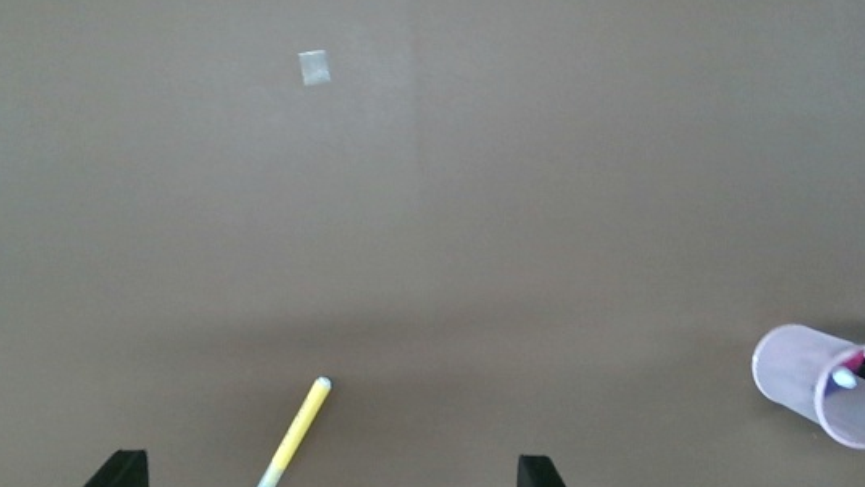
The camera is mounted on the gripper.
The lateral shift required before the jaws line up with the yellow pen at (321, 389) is 4.0 cm left.
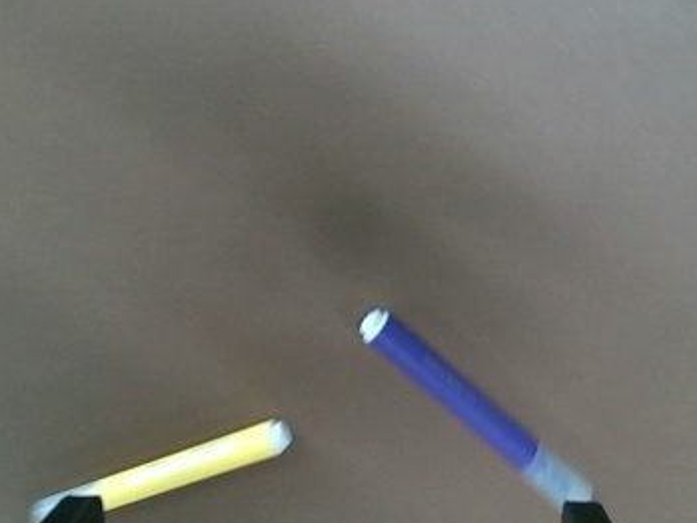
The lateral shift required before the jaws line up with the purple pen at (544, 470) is 8.4 cm right.
